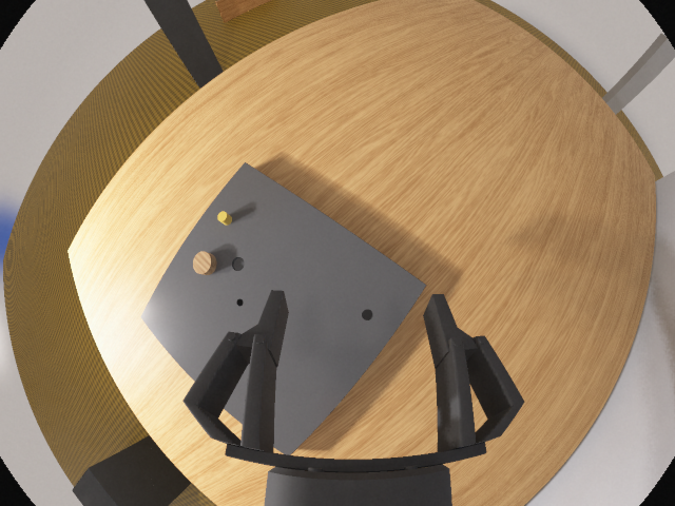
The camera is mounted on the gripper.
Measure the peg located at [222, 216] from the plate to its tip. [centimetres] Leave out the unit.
1.2
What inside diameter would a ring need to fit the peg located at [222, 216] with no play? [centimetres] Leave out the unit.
1.0
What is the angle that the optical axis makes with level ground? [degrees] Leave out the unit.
79
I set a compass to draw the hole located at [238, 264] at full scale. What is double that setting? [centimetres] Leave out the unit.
1.3
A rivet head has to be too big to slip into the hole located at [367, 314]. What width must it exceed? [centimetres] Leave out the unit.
1.0
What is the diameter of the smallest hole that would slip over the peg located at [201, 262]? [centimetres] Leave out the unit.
2.1
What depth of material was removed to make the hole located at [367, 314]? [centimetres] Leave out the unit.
0.8
